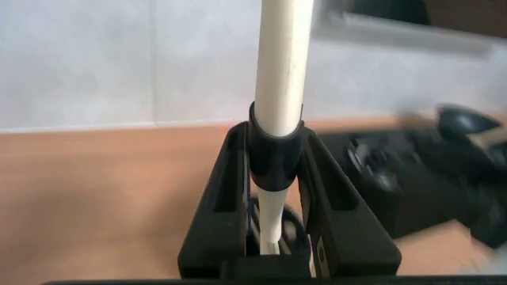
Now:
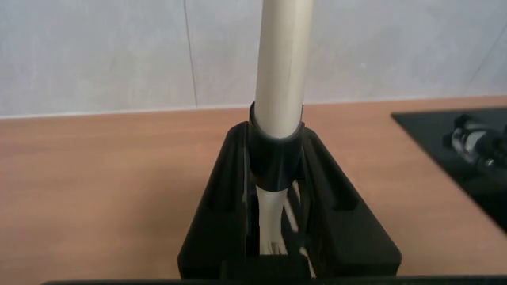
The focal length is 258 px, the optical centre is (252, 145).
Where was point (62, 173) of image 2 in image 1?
[41, 196]
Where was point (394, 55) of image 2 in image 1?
[319, 87]
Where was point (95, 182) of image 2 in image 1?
[78, 203]
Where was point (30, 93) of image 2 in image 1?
out of view
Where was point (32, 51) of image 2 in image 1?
out of view
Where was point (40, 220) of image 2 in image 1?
[32, 242]
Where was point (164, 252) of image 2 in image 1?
[154, 257]
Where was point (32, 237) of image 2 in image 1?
[28, 258]
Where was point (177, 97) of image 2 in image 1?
[139, 116]
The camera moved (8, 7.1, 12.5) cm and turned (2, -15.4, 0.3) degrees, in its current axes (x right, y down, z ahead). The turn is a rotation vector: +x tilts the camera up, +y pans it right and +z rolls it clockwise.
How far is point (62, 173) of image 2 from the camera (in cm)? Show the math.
Match in image 1: (41, 196)
Lens distortion: small
With the camera's turn undone = (41, 196) rotated by (-2, 15.4, -0.3) degrees = (137, 198)
Disparity in x = 137 - 62 = 75 px
Pixels from centre = 137 - 252 = -115 px
Depth = (focal length · move right - pixels from centre · move ahead) / disparity = (258 · 8 - (-115) · 12.5) / 75 = (2064 - (-1437.5)) / 75 = 3501.5 / 75 = 46.7 cm
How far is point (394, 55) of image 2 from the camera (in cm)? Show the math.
Match in image 1: (319, 87)
Lens distortion: small
With the camera's turn undone = (319, 87) rotated by (-2, 15.4, -0.3) degrees = (399, 90)
Disparity in y = 90 - 55 = 35 px
Pixels from centre = 90 - 145 = -55 px
Depth = (focal length · move down - pixels from centre · move ahead) / disparity = (258 · 7.1 - (-55) · 12.5) / 35 = (1831.8 - (-687.5)) / 35 = 2519.3 / 35 = 72.0 cm
